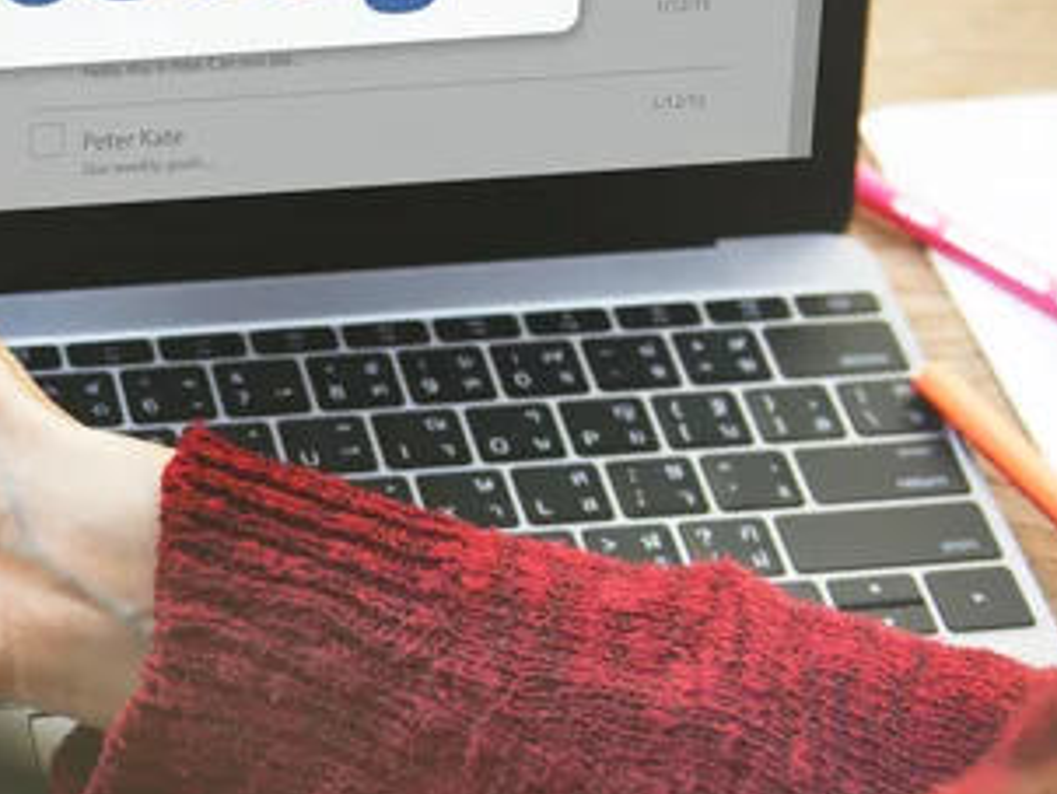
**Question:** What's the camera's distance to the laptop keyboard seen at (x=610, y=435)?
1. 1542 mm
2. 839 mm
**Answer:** 2

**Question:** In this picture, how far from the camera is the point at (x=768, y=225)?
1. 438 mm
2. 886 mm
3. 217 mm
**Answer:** 2

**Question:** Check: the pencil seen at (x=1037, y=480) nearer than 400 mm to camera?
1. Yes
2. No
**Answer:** 2

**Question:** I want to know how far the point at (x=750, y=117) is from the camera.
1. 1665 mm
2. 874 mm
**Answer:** 2

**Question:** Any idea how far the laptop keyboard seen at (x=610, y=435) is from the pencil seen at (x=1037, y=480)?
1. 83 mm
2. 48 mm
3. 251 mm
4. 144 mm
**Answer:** 1

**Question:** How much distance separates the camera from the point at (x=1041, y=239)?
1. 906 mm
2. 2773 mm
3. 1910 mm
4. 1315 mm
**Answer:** 1

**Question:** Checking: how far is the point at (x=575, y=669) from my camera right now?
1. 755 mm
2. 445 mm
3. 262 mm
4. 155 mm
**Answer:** 1

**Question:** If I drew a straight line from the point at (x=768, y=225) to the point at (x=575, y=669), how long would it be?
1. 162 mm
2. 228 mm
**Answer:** 1

